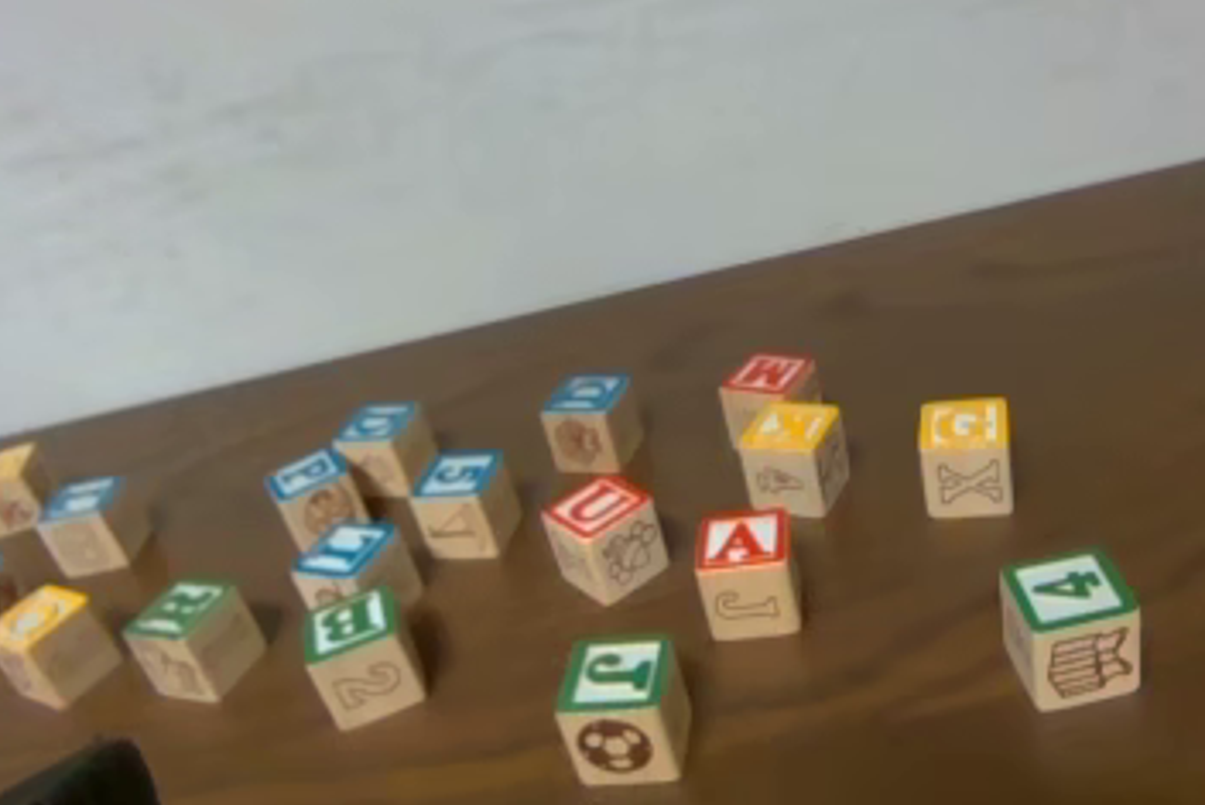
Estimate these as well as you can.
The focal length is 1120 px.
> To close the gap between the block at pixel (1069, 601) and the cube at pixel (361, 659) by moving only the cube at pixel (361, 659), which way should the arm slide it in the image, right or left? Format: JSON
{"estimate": "right"}
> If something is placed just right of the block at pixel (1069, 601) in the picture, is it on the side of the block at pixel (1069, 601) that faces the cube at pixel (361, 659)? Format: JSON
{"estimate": "no"}
